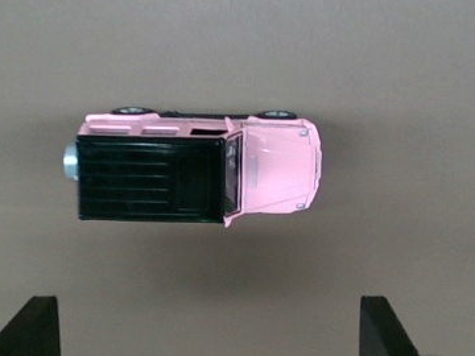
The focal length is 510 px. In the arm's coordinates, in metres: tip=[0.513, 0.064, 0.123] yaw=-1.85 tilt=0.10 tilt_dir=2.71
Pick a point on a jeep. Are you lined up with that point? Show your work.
Jeep: at (201, 169)
Spot straight below the gripper: (224, 208)
Error right in the image ≈ -0.011 m
Error up in the image ≈ 0.021 m
Image right, in the arm's axes = (cos(yaw), sin(yaw)) = (cos(-1.85), sin(-1.85)) = (-0.276, -0.961)
Image up, in the arm's axes = (-sin(yaw), cos(yaw)) = (0.961, -0.276)
Move = error right × image right + error up × image up = -0.011 × (-0.276, -0.961) + 0.021 × (0.961, -0.276) = (0.023, 0.005) m
New position = tip + move = (0.513, 0.064) + (0.023, 0.005) = (0.536, 0.069) m
Length of the move = √(0.023² + 0.005²) = 0.024 m
Lined up (within 0.02 m)? 0.024 ≥ 0.02, so no
